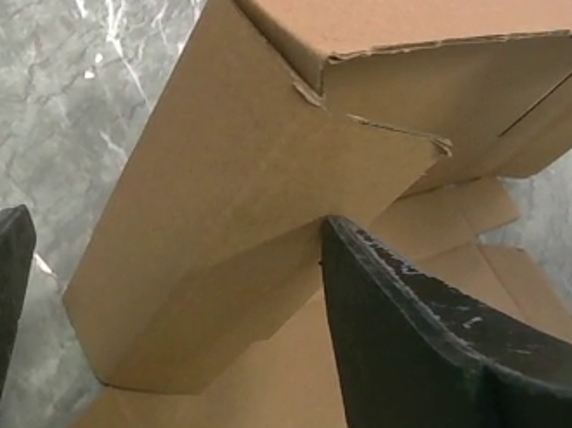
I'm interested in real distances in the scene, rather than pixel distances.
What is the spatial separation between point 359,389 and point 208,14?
72 millimetres

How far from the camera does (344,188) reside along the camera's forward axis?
0.472 ft

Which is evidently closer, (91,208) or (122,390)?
(122,390)

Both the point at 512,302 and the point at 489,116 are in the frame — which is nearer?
the point at 489,116

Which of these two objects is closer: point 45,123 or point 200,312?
point 200,312

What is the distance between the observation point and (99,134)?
0.251 metres

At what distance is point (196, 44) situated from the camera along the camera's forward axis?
13.0 cm

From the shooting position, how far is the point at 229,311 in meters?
0.180

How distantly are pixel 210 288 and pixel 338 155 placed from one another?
0.052 m

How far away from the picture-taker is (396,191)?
0.154 m

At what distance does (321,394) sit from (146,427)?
6.8 cm

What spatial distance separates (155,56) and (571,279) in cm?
23.2

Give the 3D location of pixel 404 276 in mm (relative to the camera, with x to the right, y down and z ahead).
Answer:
(18, 10, 112)

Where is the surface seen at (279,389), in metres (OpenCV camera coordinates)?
(-0.003, 0.060, 0.243)

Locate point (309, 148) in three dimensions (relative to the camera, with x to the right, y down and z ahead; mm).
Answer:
(4, -12, 127)

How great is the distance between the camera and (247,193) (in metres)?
0.134

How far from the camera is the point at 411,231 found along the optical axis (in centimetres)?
31.2

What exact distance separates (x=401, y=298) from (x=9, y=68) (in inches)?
7.82

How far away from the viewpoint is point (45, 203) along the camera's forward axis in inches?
8.95

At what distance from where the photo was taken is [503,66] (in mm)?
211

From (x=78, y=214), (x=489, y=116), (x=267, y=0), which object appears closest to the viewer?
(x=267, y=0)

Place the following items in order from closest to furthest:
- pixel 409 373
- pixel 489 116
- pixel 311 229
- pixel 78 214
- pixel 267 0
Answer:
pixel 409 373, pixel 267 0, pixel 311 229, pixel 78 214, pixel 489 116

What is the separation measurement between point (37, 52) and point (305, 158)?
0.169m
